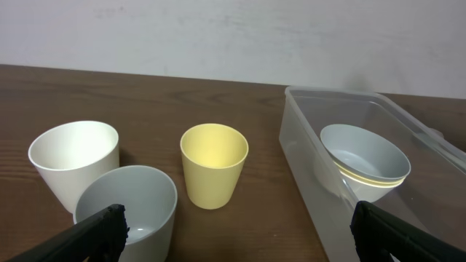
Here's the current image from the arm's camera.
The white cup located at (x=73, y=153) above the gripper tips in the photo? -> yes
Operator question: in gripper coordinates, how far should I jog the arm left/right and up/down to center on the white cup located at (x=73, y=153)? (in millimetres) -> 182 mm to the left, 67 mm down
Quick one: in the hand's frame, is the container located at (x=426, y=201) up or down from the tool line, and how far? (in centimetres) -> 15.2 cm down
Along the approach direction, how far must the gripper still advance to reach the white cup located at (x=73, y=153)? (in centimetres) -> 15.7 cm
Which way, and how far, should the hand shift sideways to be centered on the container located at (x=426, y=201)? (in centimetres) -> 26.0 cm to the right
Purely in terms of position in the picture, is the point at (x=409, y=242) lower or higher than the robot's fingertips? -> lower
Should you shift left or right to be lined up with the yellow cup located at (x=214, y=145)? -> left
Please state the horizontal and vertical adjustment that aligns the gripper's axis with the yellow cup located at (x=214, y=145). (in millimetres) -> 26 mm to the left, 77 mm down
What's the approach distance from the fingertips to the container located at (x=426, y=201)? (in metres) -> 0.173 m
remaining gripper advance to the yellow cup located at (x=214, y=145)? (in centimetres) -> 19.2 cm
